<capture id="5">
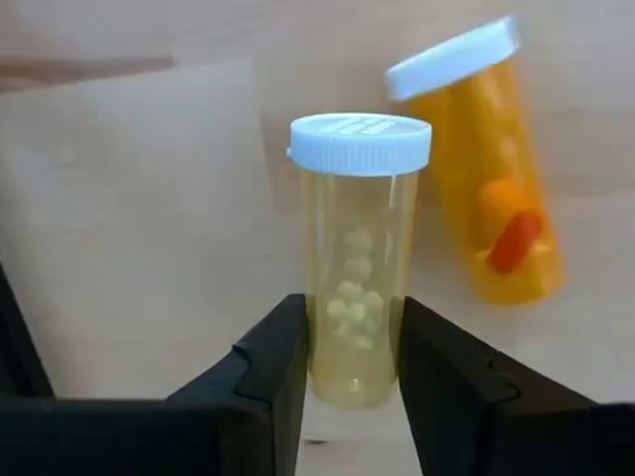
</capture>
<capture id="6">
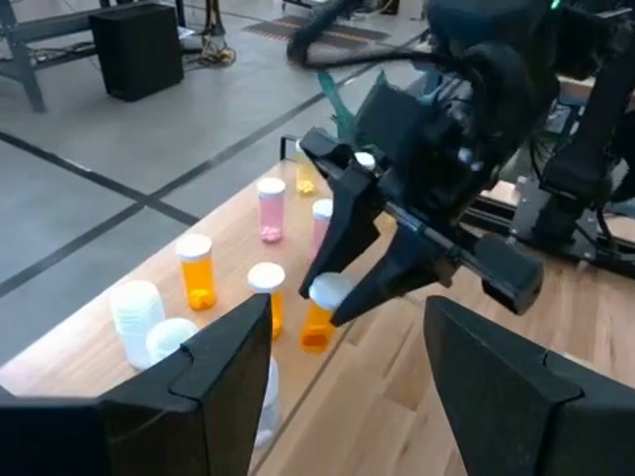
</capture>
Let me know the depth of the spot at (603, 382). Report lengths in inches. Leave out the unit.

2.5

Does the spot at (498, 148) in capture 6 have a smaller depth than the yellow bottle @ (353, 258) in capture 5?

No.

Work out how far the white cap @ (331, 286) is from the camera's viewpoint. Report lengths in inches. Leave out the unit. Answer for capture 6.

11.2

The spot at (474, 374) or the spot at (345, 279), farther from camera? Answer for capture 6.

spot at (345, 279)

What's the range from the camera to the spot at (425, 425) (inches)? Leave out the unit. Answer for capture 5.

3.2

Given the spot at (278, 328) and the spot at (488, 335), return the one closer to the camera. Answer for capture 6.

spot at (488, 335)

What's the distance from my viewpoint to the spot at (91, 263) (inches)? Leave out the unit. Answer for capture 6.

71.5

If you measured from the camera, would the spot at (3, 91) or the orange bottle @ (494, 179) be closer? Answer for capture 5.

orange bottle @ (494, 179)

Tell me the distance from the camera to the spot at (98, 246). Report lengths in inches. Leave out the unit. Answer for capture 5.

6.4

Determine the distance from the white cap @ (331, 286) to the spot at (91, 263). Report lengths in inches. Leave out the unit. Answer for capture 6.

71.5

